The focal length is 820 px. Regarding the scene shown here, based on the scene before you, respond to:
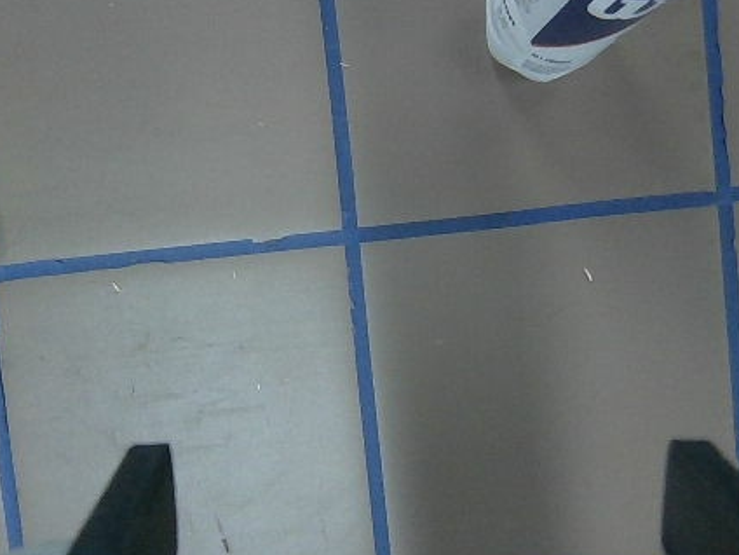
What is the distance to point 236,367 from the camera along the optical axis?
525mm

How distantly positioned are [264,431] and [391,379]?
8.9 centimetres

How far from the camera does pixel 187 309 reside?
0.52 metres

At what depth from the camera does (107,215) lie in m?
0.52

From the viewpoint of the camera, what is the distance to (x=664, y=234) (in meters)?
0.52

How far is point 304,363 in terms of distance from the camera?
20.68 inches

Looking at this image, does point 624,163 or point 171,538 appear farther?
point 624,163

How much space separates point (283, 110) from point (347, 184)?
62mm

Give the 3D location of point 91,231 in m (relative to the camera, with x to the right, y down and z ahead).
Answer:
(-0.177, -0.030, 0.518)

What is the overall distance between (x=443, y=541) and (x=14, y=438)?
28.6cm

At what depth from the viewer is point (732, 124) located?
0.52 m

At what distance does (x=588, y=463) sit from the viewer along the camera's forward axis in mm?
532

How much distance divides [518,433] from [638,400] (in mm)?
80

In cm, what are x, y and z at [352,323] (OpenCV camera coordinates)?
(-1.1, 3.0, 52.4)

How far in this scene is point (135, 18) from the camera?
0.51 m

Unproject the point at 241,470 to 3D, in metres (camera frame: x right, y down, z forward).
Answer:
(-0.083, 0.125, 0.530)

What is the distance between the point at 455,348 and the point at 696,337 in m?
0.15

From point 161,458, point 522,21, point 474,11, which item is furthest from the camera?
point 474,11

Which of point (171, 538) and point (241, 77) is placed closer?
point (171, 538)

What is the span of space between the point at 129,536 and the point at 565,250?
17.26 inches

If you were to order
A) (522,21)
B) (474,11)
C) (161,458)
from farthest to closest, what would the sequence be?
(474,11) → (522,21) → (161,458)

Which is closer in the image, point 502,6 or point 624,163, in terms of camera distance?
point 502,6

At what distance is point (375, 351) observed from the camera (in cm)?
52.5
